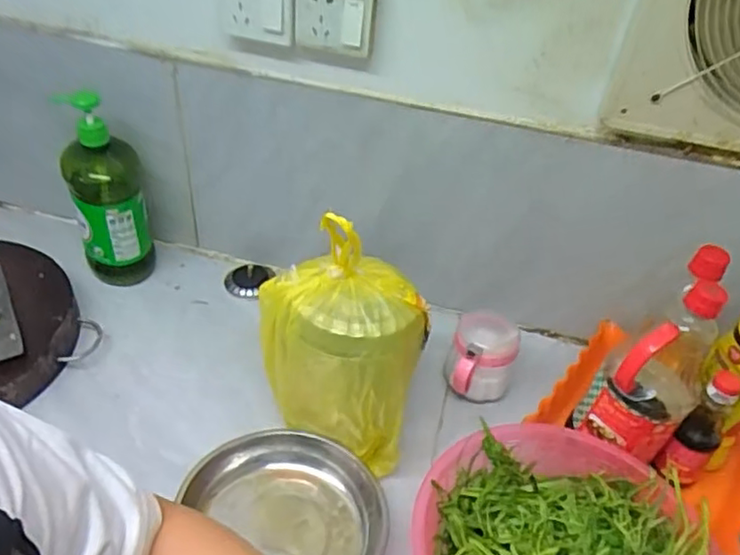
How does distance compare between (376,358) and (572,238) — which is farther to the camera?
(572,238)

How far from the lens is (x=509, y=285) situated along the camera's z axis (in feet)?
2.955

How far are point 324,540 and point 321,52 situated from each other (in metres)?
0.552

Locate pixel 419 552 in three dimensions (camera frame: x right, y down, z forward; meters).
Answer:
(0.045, 0.251, 0.580)

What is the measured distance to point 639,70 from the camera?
26.03 inches

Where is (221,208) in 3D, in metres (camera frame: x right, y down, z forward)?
(-0.225, -0.105, 0.966)

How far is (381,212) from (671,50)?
1.311ft

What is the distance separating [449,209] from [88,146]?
48.6 cm

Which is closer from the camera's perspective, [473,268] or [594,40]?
[594,40]

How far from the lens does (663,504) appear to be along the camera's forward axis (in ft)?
2.048

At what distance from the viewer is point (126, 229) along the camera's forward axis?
0.893m

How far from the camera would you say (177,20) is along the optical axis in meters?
0.782

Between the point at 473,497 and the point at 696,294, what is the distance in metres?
0.300

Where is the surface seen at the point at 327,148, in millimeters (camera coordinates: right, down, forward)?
(-55, -169, 835)

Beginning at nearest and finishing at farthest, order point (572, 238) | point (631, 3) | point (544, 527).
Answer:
1. point (544, 527)
2. point (631, 3)
3. point (572, 238)

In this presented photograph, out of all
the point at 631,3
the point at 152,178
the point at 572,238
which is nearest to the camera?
the point at 631,3

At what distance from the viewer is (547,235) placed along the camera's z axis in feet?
2.735

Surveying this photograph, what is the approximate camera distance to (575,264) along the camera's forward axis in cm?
85.2

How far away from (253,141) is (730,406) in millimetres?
663

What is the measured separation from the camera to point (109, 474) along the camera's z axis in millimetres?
357

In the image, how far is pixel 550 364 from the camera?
0.900 m

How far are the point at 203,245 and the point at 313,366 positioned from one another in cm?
44.3

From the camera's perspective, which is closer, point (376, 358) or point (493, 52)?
point (376, 358)
